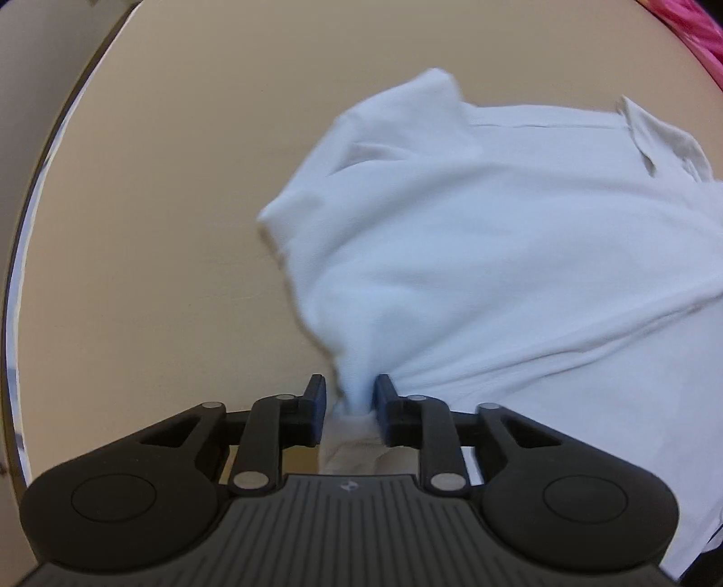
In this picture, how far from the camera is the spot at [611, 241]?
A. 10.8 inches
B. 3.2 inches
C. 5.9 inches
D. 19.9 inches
C. 5.9 inches
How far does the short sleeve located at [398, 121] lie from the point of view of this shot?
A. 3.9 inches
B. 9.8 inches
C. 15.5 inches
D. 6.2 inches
D. 6.2 inches
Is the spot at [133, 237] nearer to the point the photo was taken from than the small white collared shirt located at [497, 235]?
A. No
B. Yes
A. No
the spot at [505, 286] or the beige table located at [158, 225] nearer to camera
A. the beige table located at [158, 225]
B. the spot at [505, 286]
B. the spot at [505, 286]
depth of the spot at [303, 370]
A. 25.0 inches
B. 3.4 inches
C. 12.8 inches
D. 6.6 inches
D. 6.6 inches
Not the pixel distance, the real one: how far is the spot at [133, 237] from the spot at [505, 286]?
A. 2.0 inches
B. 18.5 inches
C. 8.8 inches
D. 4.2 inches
C. 8.8 inches
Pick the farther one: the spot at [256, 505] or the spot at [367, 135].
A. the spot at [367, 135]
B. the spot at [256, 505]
A. the spot at [367, 135]
